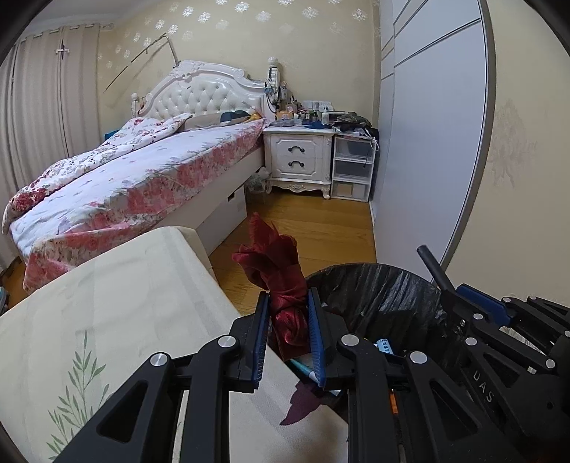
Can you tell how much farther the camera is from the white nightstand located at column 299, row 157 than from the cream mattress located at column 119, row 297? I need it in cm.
147 cm
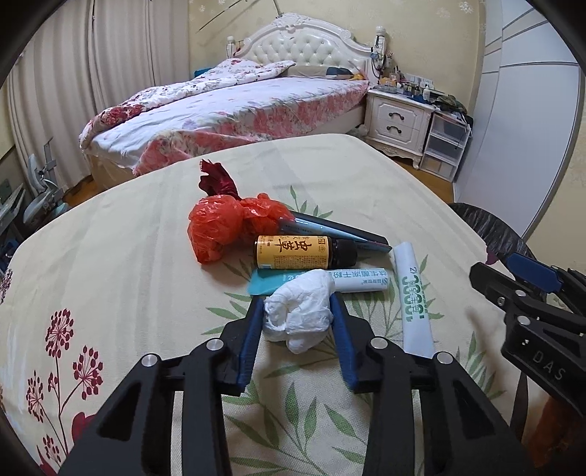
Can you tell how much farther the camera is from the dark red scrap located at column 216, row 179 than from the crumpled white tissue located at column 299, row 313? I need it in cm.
10 cm
